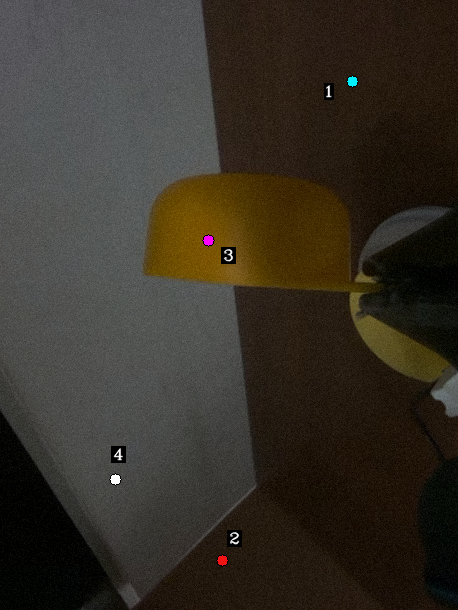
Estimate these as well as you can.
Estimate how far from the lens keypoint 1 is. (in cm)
37.9 cm

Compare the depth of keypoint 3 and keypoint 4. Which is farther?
keypoint 4

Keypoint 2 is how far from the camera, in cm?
99.9 cm

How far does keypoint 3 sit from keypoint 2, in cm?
108.7 cm

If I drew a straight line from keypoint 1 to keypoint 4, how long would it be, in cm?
69.2 cm

